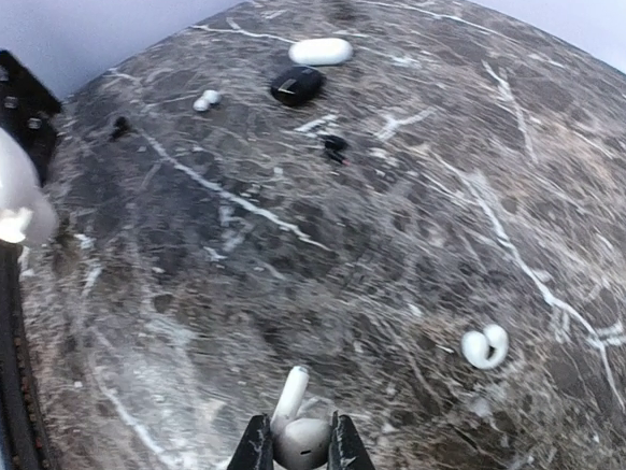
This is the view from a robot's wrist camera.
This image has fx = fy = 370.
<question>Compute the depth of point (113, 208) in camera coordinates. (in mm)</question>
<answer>305 mm</answer>
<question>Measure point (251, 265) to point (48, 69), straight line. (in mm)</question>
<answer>576 mm</answer>
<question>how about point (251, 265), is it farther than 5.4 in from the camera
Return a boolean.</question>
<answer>True</answer>
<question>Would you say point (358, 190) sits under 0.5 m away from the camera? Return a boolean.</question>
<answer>True</answer>
